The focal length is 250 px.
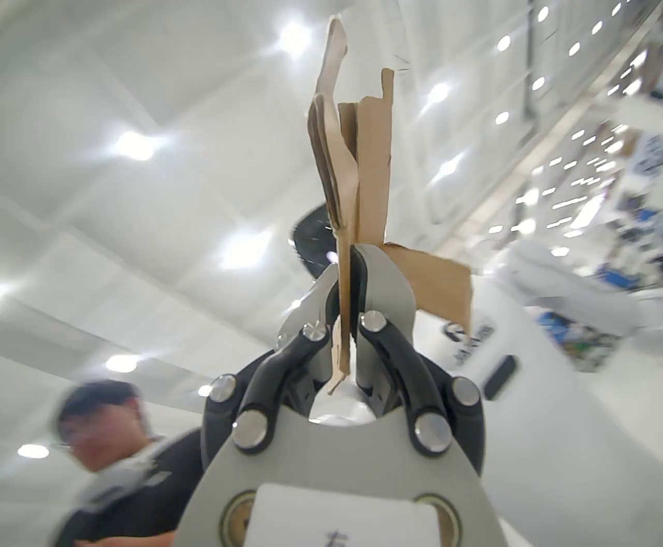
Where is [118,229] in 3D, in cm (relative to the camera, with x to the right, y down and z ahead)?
(-334.4, -52.2, 355.7)

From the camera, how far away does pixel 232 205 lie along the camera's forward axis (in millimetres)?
4351

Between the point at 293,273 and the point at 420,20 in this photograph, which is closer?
the point at 420,20

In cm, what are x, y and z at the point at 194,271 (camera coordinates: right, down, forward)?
(-261.8, 13.5, 441.8)

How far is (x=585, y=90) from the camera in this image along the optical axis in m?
4.80

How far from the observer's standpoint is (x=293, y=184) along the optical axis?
15.704 feet

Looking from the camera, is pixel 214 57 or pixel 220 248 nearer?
pixel 214 57

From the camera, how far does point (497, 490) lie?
29.7cm

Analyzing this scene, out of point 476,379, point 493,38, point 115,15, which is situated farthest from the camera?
point 493,38

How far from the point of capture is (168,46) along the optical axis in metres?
3.08

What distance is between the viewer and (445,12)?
3556mm

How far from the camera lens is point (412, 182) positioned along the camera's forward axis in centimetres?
521.1

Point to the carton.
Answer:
(357, 170)

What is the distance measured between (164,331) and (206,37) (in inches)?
183.84

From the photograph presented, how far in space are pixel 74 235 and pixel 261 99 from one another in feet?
11.08

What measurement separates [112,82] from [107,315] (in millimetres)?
3413

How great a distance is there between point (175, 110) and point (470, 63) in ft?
16.05

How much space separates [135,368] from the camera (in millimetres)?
3903
